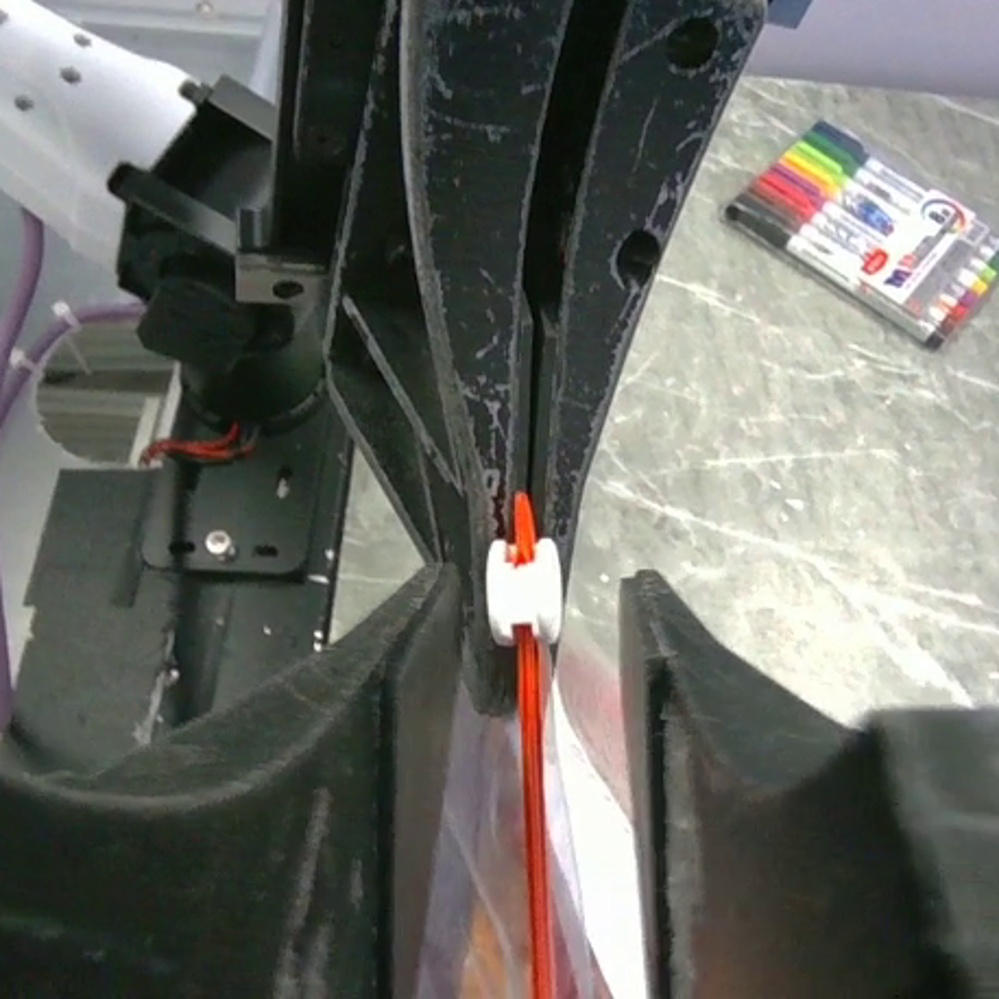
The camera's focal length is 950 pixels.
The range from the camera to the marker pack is 0.530 m.
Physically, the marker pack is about 0.140 m in length.
